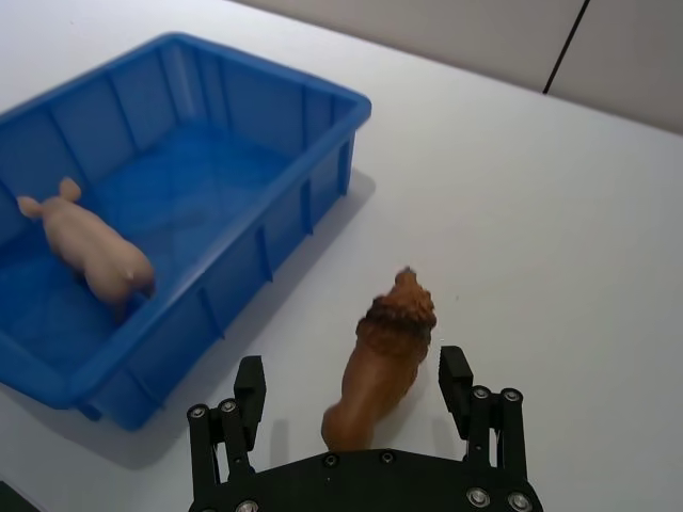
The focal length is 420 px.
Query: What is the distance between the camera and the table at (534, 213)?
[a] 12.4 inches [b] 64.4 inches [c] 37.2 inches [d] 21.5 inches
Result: a
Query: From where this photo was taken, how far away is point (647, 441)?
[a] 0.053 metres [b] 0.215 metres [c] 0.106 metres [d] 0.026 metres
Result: b
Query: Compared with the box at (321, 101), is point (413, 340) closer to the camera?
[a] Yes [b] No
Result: a
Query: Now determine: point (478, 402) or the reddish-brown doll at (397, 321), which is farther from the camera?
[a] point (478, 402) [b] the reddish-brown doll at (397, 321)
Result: b
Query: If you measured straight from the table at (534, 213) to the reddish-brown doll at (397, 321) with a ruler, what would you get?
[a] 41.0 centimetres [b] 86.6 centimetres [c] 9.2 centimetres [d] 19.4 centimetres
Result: d
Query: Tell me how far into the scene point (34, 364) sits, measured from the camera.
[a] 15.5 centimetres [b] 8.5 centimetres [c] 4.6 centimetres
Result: a
